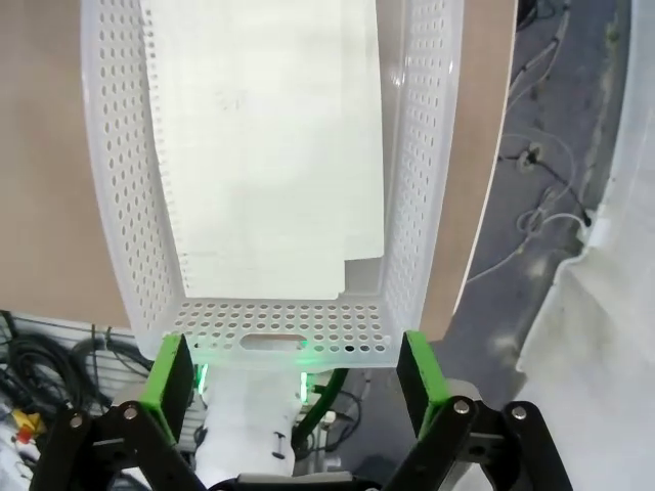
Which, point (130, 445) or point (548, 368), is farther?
point (548, 368)

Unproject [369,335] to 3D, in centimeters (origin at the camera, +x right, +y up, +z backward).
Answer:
(3.3, -6.5, -28.9)

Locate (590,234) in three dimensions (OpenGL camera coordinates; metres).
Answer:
(1.045, 0.076, -1.228)

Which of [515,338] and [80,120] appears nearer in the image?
[80,120]

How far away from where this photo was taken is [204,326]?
0.29 metres

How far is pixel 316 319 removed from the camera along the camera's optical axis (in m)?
0.30

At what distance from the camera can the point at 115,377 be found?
0.58 m

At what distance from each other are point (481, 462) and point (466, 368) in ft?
5.78

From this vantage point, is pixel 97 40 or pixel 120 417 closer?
pixel 120 417

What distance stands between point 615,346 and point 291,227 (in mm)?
1258

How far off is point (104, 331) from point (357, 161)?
0.50 m

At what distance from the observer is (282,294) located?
0.32m

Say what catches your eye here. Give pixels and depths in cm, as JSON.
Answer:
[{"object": "paper", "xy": [268, 143], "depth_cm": 25.5}, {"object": "white latticed basket", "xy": [422, 195], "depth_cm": 22.2}]

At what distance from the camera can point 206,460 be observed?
0.35 meters

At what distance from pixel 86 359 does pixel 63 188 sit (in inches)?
17.16

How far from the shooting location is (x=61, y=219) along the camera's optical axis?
0.28 meters

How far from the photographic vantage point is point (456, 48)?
163mm

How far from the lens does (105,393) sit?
0.60 m
